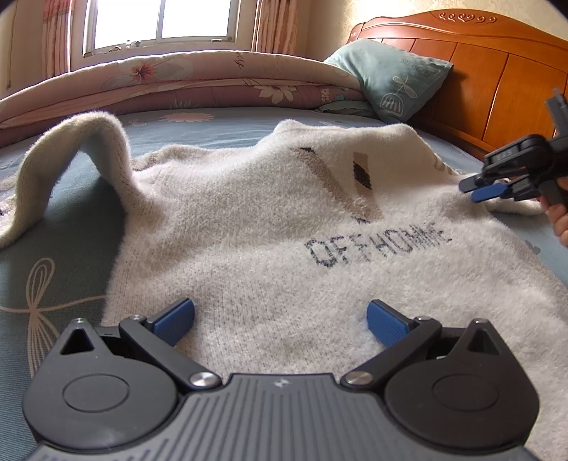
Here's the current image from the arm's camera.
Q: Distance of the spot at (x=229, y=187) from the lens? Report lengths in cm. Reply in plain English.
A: In camera coordinates, the spot at (x=229, y=187) has a depth of 24.0 centimetres.
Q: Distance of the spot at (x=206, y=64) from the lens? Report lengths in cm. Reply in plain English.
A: In camera coordinates, the spot at (x=206, y=64) has a depth of 69.6 centimetres.
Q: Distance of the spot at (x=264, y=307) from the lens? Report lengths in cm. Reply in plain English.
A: In camera coordinates, the spot at (x=264, y=307) has a depth of 14.7 centimetres.
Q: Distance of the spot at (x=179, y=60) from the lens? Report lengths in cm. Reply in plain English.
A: In camera coordinates, the spot at (x=179, y=60) has a depth of 66.0 centimetres.
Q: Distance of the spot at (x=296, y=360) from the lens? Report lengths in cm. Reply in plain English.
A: In camera coordinates, the spot at (x=296, y=360) has a depth of 12.1 centimetres.
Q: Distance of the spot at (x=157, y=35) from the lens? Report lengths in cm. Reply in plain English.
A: In camera coordinates, the spot at (x=157, y=35) has a depth of 161.6 centimetres.
